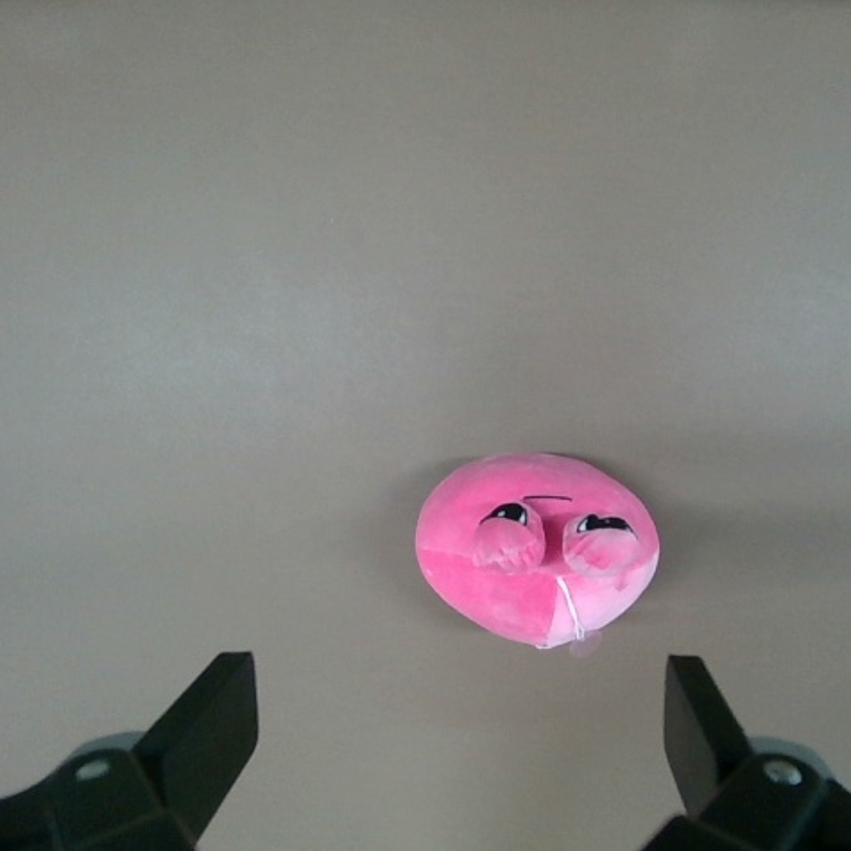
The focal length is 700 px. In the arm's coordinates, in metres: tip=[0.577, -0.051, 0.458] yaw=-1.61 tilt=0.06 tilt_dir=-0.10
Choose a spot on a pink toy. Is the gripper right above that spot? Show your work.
Pink toy: pixel (538, 547)
Going straight down, the gripper lands at: (487, 516)
Gap right in the picture ≈ 0.032 m
Gap up in the picture ≈ -0.019 m
Picture right, in the arm's axes = (cos(yaw), sin(yaw)) = (cos(-1.61), sin(-1.61)) = (-0.039, -0.999)
Picture up, in the arm's axes = (-sin(yaw), cos(yaw)) = (0.999, -0.039)
Move = gap right × picture right + gap up × picture up = 0.032 × (-0.039, -0.999) + (-0.019) × (0.999, -0.039) = (-0.020, -0.031) m
Target = tip + move = (0.577, -0.051) + (-0.020, -0.031) = (0.557, -0.082) m
Length of the move = √((-0.020)² + (-0.031)²) = 0.037 m
Lined up (within 0.02 m)? 0.037 ≥ 0.02, so no
